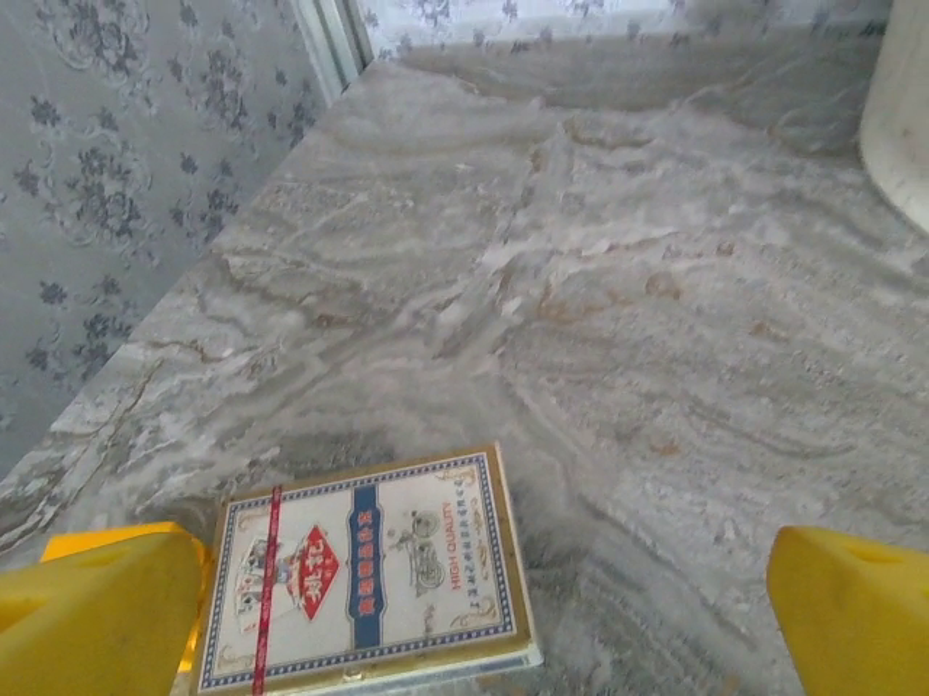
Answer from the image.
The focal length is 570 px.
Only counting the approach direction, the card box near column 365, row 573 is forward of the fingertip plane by 4.3 centimeters.
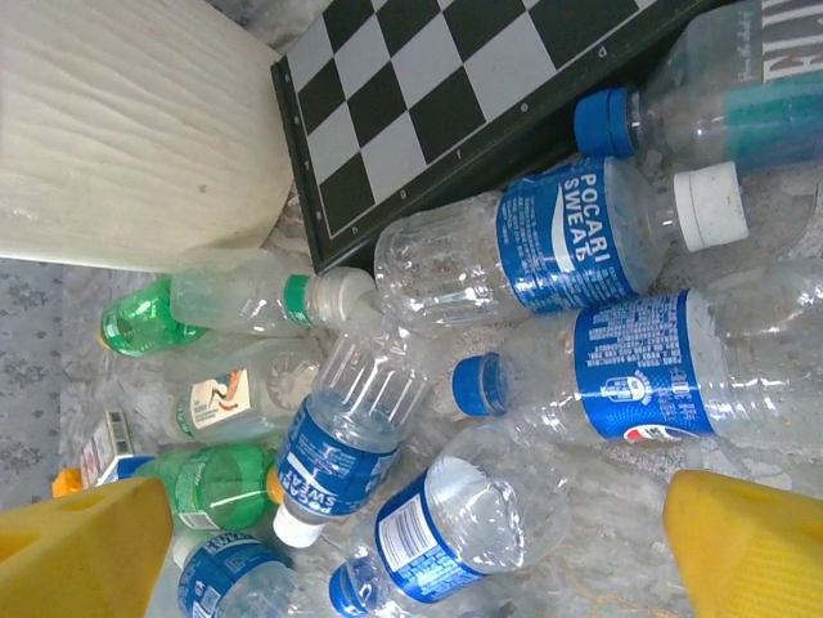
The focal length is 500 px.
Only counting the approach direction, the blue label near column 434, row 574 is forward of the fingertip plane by 8.4 centimeters.
